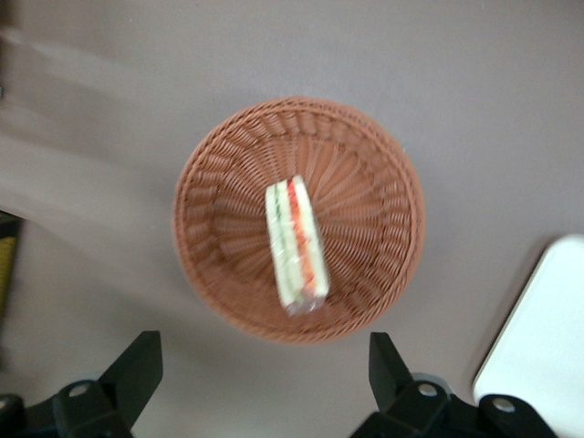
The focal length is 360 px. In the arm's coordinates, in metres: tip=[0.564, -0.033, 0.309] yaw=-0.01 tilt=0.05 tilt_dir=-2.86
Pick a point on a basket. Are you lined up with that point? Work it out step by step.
Basket: at (220, 155)
Where the gripper would land: (290, 237)
Offset right in the picture ≈ -0.083 m
Offset up in the picture ≈ 0.086 m
Picture right, in the arm's axes = (cos(yaw), sin(yaw)) = (cos(-0.01), sin(-0.01)) = (1.000, -0.010)
Picture up, in the arm's axes = (-sin(yaw), cos(yaw)) = (0.010, 1.000)
Move = offset right * picture right + offset up * picture up = -0.083 * (1.000, -0.010) + 0.086 * (0.010, 1.000) = (-0.082, 0.087) m
Goal = tip + move = (0.564, -0.033) + (-0.082, 0.087) = (0.482, 0.054) m
Distance to move = sqrt((-0.082)^2 + 0.087^2) = 0.120 m
Lined up (within 0.02 m)? 0.120 >= 0.02, so no
